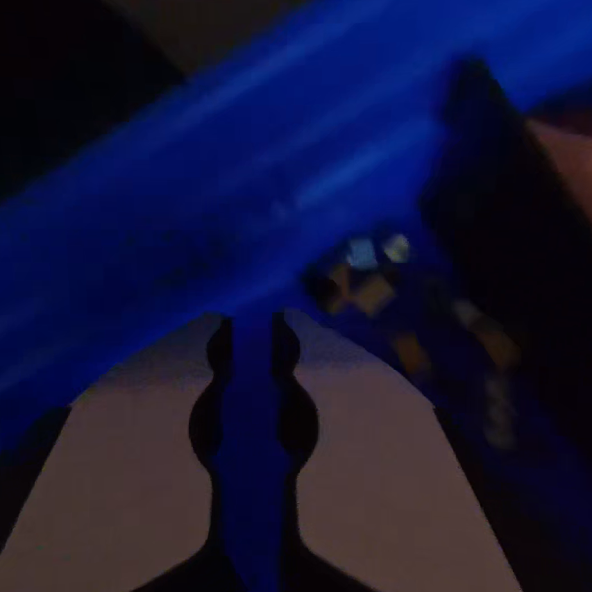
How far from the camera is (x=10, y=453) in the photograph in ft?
0.264

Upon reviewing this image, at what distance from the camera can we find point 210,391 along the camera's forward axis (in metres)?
0.097

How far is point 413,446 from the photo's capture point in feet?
0.283

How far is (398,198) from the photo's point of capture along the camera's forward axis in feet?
0.572

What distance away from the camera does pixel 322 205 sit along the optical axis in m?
0.147

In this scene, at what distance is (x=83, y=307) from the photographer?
0.121 meters

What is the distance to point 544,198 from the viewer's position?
11.7 centimetres
